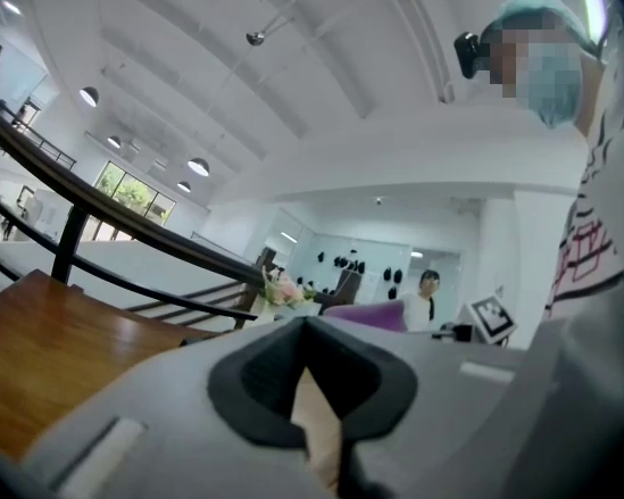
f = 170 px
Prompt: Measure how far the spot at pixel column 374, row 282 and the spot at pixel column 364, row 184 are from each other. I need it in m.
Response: It comes to 2.525 m.

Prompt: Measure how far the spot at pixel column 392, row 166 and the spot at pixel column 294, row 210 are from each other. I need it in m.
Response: It comes to 3.118 m.

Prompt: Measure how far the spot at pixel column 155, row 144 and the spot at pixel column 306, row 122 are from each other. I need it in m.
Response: It comes to 5.447 m.

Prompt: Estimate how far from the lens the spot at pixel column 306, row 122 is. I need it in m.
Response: Somewhere near 3.114 m.

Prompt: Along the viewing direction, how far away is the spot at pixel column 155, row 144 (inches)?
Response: Estimated at 154.3 in.

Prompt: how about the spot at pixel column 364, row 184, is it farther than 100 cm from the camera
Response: yes

